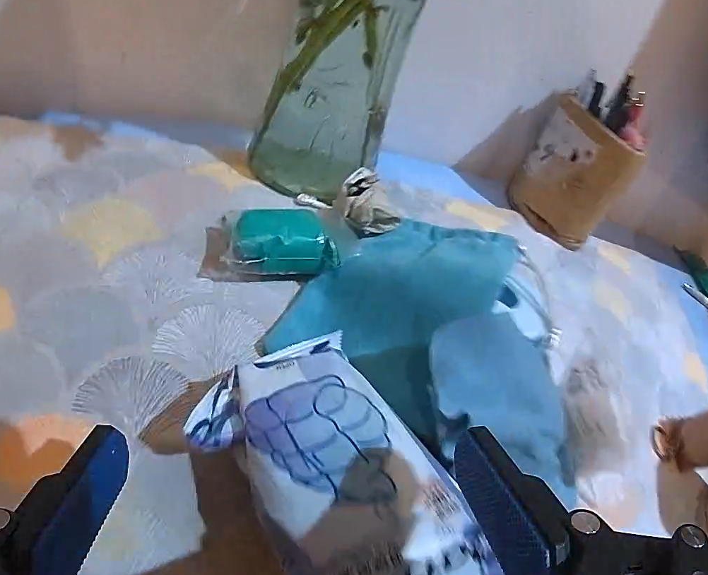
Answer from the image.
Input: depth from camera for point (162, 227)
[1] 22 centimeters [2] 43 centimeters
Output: 1
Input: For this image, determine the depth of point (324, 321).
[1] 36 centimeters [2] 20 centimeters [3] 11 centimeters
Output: 2
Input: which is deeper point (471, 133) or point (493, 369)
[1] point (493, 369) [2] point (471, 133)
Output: 2
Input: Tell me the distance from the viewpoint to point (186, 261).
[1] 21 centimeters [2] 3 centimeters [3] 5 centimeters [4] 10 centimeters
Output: 1
